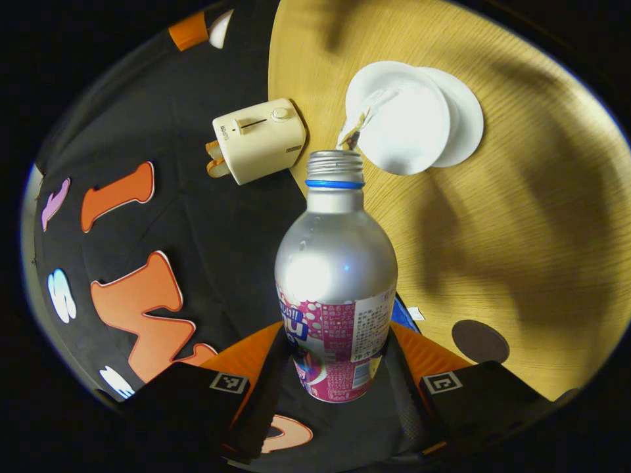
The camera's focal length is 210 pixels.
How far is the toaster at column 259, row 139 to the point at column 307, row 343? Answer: approx. 35.3 centimetres
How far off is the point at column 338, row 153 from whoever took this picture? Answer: approx. 8.2 centimetres
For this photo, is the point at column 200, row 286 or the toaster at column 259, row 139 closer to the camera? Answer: the toaster at column 259, row 139
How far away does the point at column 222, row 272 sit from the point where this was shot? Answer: approx. 42.6 centimetres
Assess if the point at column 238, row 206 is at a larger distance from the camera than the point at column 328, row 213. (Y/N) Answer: Y
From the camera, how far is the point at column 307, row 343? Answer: approx. 9.3 centimetres
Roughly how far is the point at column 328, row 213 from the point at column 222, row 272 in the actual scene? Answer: approx. 41.2 centimetres
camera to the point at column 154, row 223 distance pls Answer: approx. 36.5 centimetres
